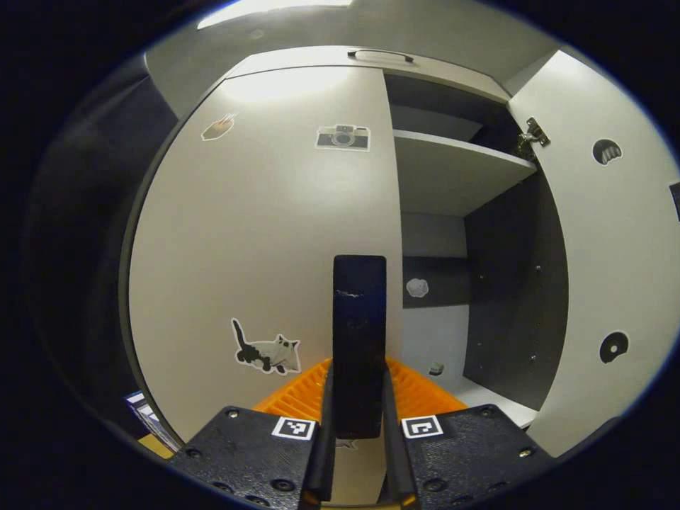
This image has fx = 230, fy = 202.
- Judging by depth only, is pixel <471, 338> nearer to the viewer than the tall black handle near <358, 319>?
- No
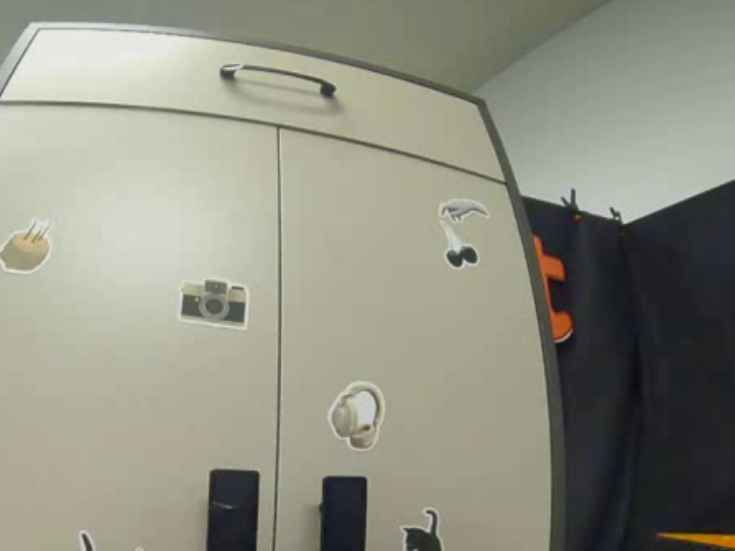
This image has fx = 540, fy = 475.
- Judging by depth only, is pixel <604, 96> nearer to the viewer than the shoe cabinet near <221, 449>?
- No
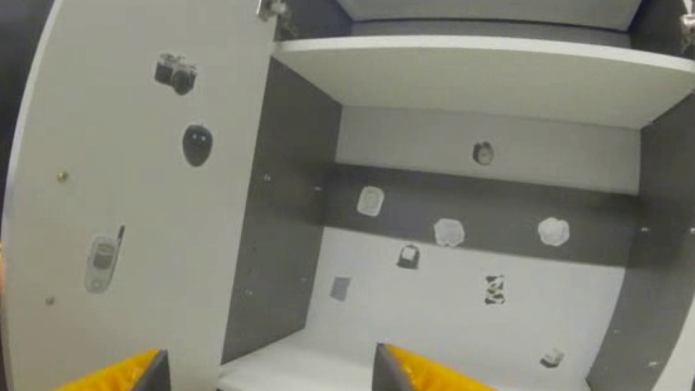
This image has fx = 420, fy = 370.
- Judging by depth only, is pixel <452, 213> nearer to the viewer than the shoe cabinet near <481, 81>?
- No
